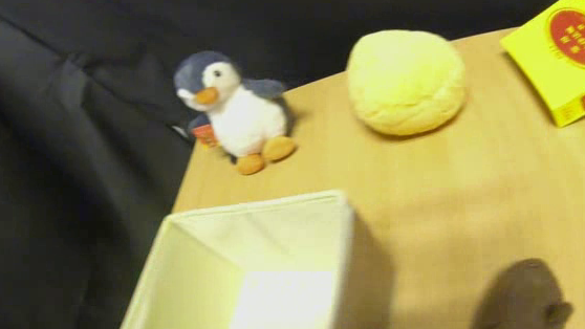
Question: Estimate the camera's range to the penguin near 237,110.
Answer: about 523 millimetres

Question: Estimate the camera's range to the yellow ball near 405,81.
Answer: about 395 millimetres

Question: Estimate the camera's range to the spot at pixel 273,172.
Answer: about 560 millimetres

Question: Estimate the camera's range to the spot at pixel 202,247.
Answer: about 351 millimetres

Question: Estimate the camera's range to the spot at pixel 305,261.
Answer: about 359 millimetres

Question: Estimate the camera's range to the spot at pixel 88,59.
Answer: about 765 millimetres

